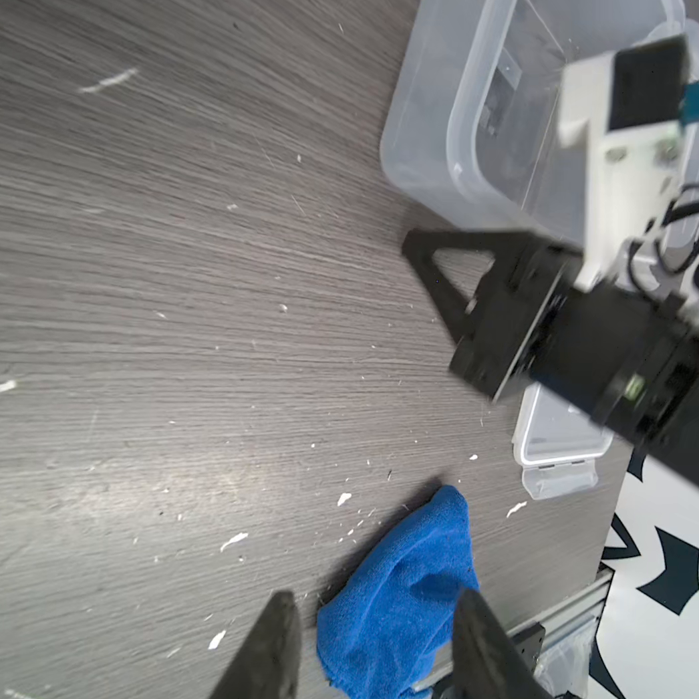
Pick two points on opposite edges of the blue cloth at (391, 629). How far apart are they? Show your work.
Actual span ≈ 14.1 cm
Edges: (340, 689), (470, 540)
Apparent span = √((470 − 340)² + (689 − 540)²) = 198 px
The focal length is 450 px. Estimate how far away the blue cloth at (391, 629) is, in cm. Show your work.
Distance from the camera = focal length × actual span / apparent span = 450 × 14.1 / 198 = 32.0 cm
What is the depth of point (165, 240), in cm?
19.6
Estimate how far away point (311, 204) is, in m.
0.234
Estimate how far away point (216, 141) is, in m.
0.199
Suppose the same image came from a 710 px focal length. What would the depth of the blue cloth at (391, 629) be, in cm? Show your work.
Distance from the camera = focal length × actual span / apparent span = 710 × 14.1 / 198 = 50.6 cm
